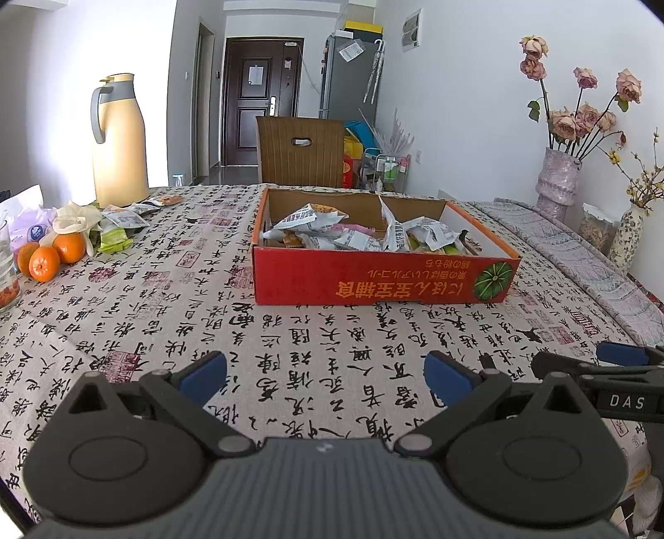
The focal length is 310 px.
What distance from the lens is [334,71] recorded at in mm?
2604

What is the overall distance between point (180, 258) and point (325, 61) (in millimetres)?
3103

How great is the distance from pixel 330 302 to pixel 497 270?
21.0 cm

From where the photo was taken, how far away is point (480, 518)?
0.116 feet

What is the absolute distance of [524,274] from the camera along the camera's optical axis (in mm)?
462

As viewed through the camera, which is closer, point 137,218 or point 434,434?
point 434,434

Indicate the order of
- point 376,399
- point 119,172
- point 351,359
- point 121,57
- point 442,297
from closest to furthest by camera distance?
point 376,399 → point 351,359 → point 442,297 → point 119,172 → point 121,57

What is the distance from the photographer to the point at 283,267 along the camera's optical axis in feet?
1.004

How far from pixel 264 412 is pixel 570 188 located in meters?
0.928

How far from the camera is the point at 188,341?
27.0 centimetres

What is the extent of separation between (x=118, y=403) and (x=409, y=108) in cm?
248.2

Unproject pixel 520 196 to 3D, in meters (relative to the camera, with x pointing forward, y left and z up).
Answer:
(1.019, -0.763, 0.317)

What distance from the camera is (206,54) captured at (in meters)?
3.029

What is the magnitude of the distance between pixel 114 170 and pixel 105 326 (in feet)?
1.484

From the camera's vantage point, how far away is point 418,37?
1709 mm

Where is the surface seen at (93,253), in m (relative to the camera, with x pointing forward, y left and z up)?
(0.384, 0.363, 0.038)

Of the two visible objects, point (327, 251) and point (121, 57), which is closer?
point (327, 251)

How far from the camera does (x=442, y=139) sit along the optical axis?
162.1 cm

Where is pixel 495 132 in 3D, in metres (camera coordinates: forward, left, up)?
(1.125, -0.753, 0.646)

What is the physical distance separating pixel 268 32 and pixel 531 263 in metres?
4.865

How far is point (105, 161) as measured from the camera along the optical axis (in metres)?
0.515

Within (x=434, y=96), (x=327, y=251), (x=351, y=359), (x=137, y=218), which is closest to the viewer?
(x=351, y=359)
